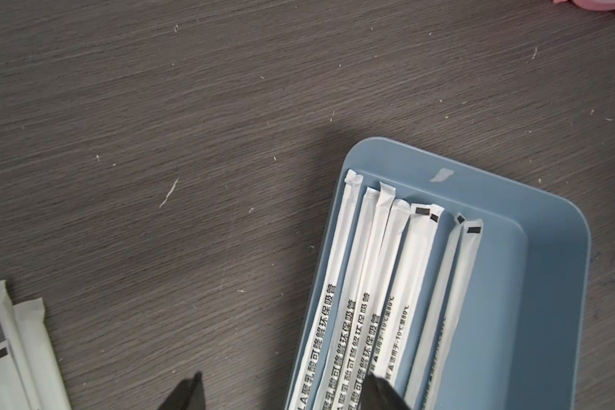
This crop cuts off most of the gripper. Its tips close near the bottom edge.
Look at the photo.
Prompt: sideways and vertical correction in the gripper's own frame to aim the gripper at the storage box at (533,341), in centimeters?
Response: 19.2 cm to the right, then 7.9 cm down

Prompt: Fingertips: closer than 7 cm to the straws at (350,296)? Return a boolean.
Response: False

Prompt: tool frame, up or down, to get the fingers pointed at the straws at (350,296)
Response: Down

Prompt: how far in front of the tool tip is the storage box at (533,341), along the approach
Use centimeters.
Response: Approximately 9.9 cm

